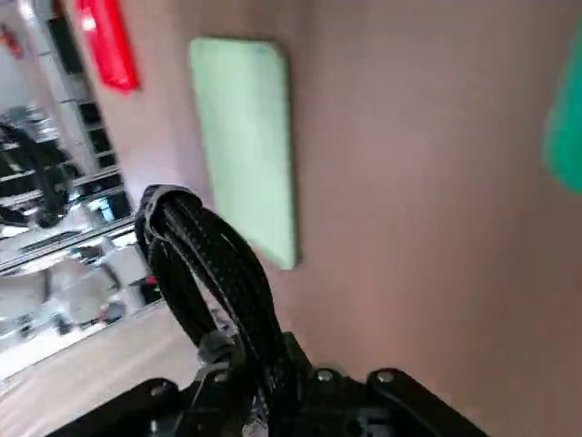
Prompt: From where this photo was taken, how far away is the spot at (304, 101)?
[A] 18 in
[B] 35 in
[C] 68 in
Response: [A]

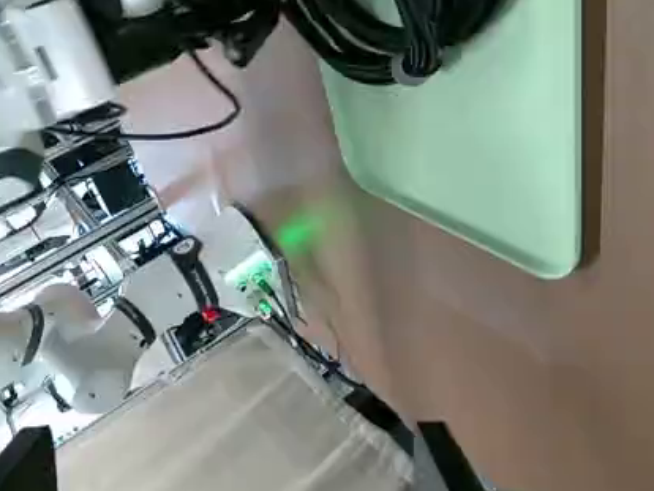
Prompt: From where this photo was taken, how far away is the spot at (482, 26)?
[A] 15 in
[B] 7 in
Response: [A]

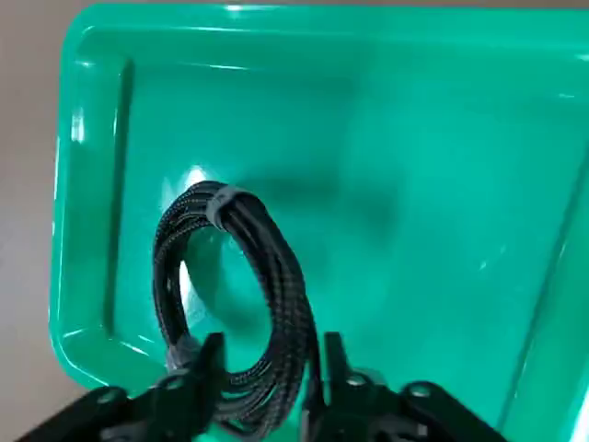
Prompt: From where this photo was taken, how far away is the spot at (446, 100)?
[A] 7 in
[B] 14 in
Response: [A]

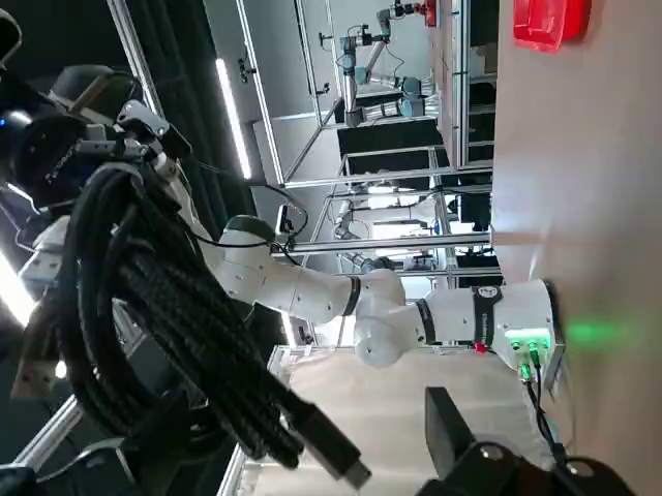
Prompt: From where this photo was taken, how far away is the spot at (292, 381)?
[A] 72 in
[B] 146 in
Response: [A]

